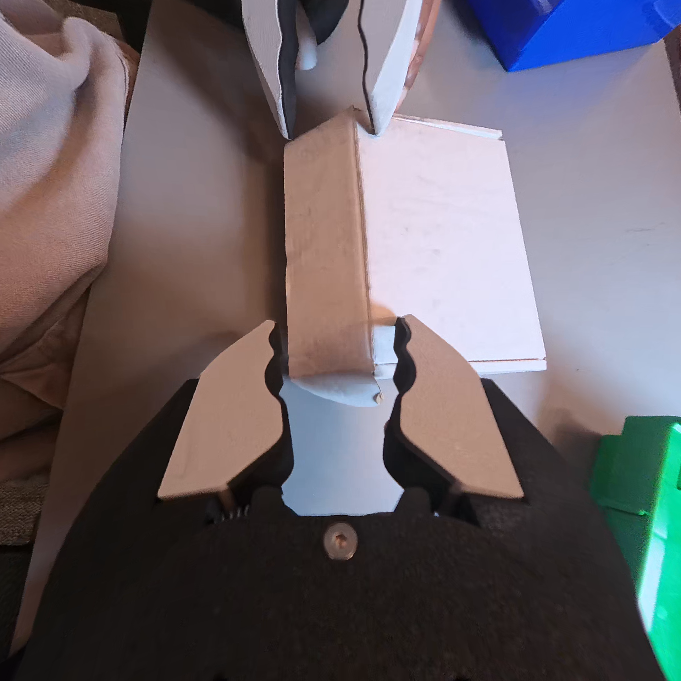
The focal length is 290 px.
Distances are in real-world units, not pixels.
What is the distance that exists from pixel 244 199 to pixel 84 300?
0.12m

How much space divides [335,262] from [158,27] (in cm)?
22.7

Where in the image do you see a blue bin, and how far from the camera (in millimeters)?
(571, 29), 258 millimeters

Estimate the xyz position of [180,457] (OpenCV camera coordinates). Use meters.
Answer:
(-0.038, 0.028, 0.067)

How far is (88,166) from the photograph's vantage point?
15.8cm

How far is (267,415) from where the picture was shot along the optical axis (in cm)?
7.8

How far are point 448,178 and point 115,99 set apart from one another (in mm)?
215

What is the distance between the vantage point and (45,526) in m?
0.14

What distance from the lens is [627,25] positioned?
292 mm

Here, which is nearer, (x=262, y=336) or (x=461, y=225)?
(x=262, y=336)

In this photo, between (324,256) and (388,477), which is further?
(388,477)

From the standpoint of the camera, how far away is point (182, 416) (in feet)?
0.26

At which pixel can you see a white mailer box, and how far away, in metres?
(442, 239), 0.161 metres

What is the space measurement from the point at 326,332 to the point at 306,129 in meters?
0.17

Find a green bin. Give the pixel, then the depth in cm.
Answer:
(644,516), 16.5 cm

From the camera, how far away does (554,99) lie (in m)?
0.29

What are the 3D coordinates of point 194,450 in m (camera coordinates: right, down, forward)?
(-0.035, 0.027, 0.069)

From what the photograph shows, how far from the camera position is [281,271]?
19.2 cm

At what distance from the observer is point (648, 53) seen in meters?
0.35
